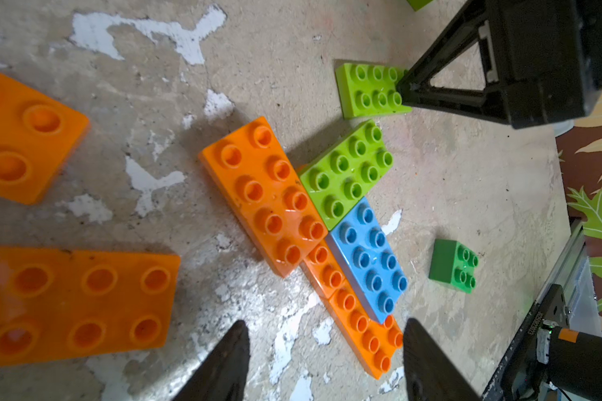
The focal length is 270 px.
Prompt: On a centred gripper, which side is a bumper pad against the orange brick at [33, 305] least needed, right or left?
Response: right

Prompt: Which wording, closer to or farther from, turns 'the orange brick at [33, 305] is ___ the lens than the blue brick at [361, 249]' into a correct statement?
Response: closer to

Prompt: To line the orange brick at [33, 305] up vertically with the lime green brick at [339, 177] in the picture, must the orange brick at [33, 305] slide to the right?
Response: yes

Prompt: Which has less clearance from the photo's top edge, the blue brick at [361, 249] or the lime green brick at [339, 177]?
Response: the lime green brick

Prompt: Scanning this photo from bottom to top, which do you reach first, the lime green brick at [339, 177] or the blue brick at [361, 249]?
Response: the blue brick

